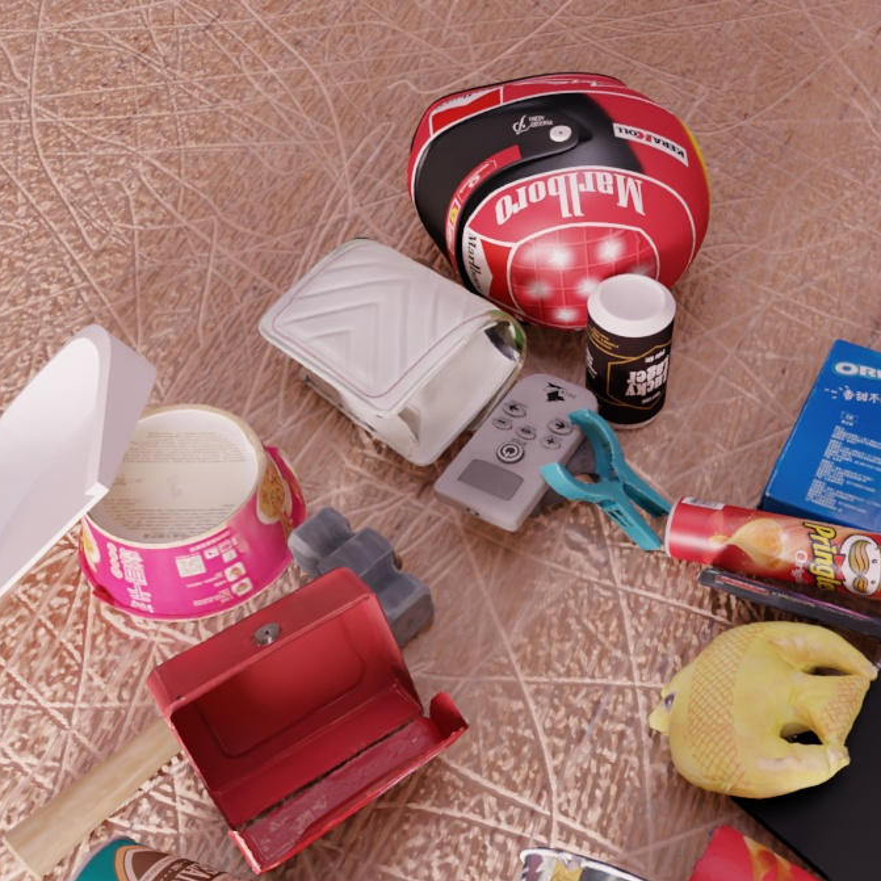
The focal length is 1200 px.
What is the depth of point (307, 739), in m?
0.72
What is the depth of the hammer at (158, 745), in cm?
85.7
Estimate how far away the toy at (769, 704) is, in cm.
84.0
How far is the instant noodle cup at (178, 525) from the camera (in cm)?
93.8
